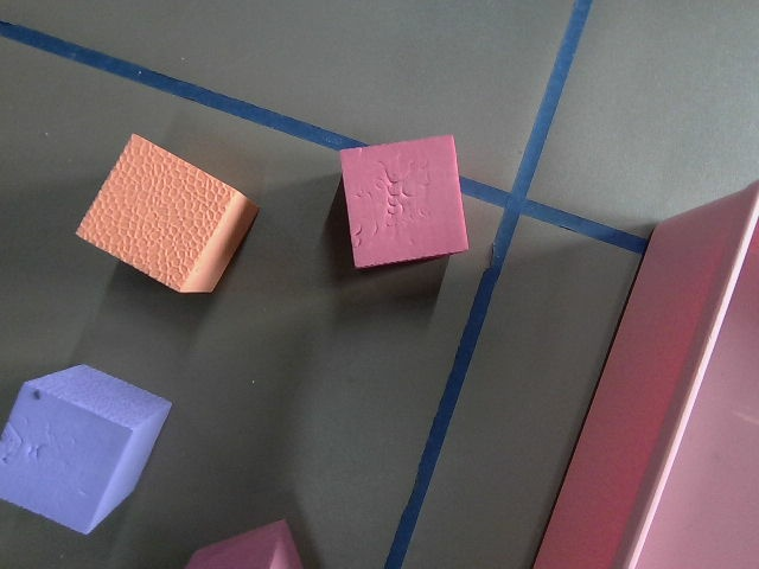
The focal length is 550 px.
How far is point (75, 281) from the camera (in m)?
0.335
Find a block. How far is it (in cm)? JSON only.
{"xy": [80, 433], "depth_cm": 27.8}
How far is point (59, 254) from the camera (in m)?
0.335
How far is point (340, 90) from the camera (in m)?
0.340
